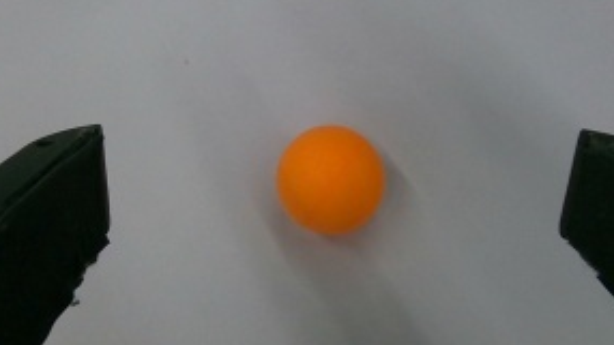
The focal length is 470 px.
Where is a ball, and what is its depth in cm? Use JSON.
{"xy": [331, 178], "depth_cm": 15.7}
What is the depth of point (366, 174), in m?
0.16
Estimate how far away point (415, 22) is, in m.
0.23
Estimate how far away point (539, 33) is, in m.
0.23
